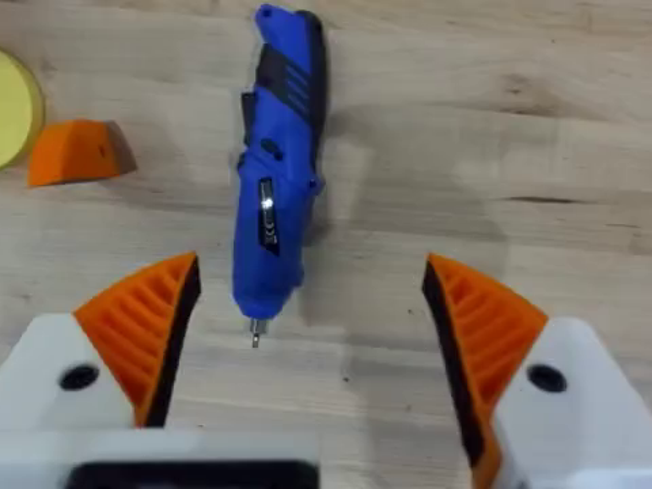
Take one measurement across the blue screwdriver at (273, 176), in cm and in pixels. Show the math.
Physical span ≈ 5.4 cm
Edges: (239, 174), (320, 179)
Span in the image = √((320 − 239)² + (179 − 174)²) = 81 px
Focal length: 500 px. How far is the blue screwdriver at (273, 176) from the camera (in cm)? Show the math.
Depth = focal length × physical span / span in the image = 500 × 5.4 / 81 = 33.3 cm
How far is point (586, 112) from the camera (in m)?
0.350
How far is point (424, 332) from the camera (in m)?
0.377
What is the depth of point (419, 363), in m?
0.381
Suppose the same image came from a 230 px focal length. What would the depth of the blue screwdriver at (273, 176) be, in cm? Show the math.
Depth = focal length × physical span / span in the image = 230 × 5.4 / 81 = 15.3 cm
